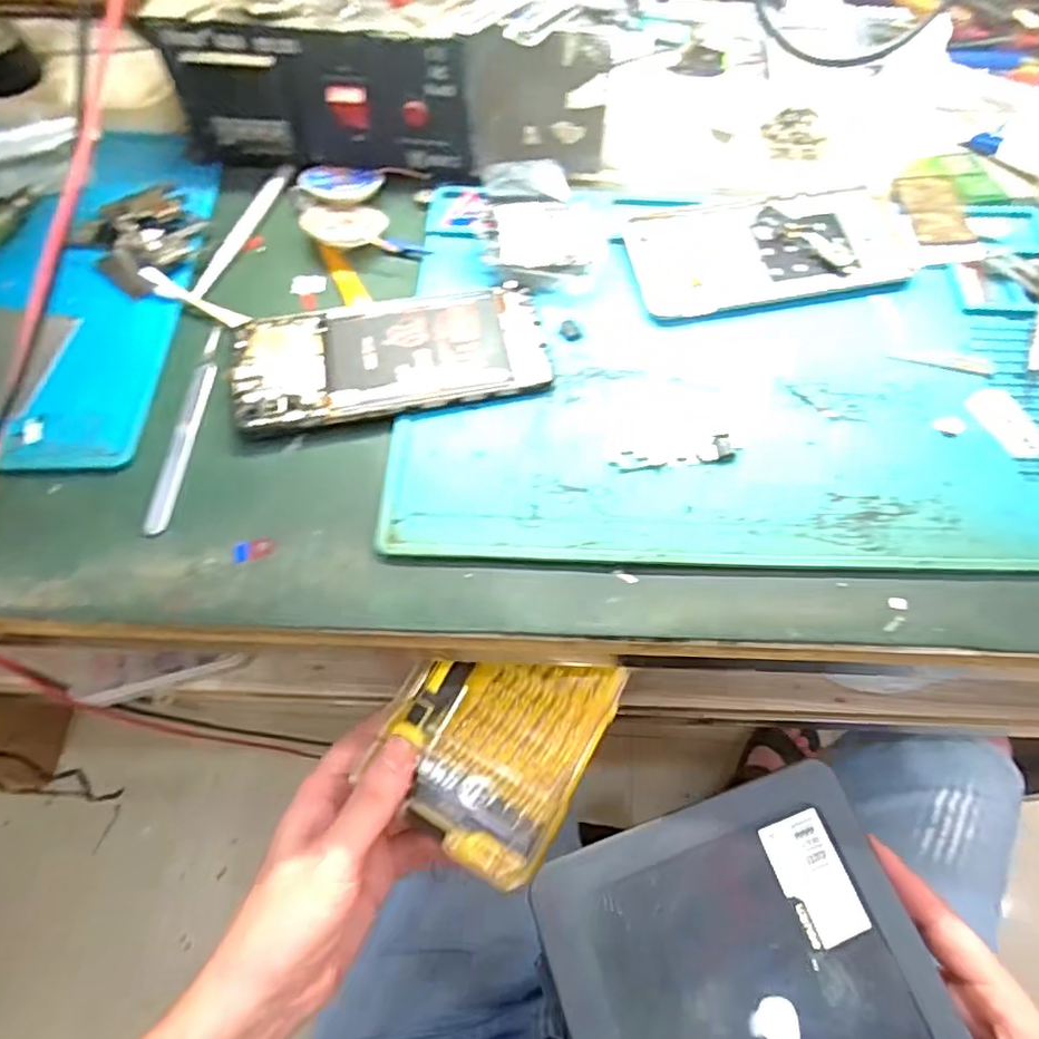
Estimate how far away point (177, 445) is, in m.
0.324
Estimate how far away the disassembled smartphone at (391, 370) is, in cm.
34.4
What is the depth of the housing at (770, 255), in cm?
39.1
